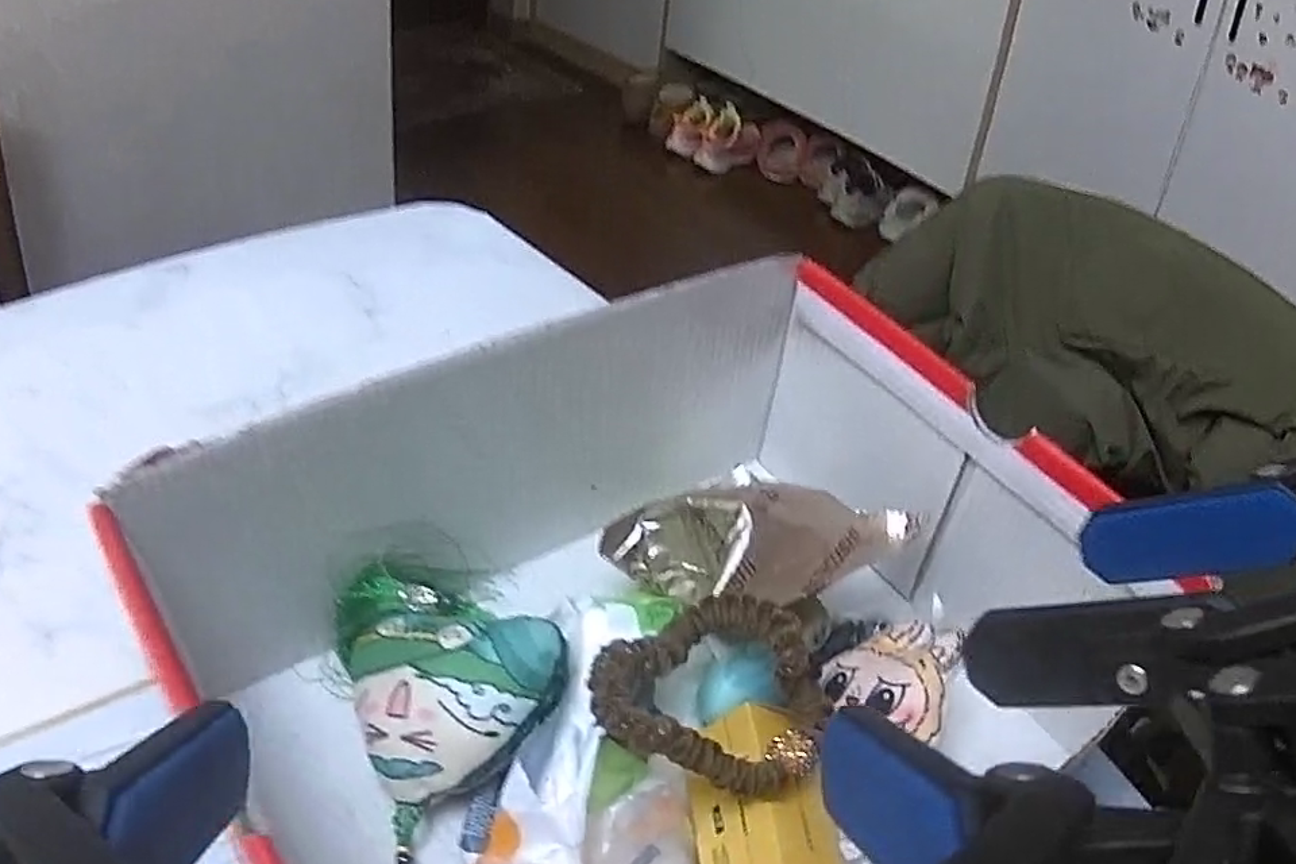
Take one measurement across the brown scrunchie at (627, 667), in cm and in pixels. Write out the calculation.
True span ≈ 5.9 cm
Opposite edges: (674, 620), (757, 797)
Span in the image = √((757 - 674)² + (797 - 620)²) = 195 px
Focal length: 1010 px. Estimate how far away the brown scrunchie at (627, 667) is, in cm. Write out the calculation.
Depth = focal length · true span / span in the image = 1010 · 5.9 / 195 = 30.6 cm
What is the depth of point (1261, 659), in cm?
11.4
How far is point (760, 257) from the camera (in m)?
2.103
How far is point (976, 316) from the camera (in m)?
0.706
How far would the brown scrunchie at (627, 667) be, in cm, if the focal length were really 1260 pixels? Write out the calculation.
Depth = focal length · true span / span in the image = 1260 · 5.9 / 195 = 38.1 cm
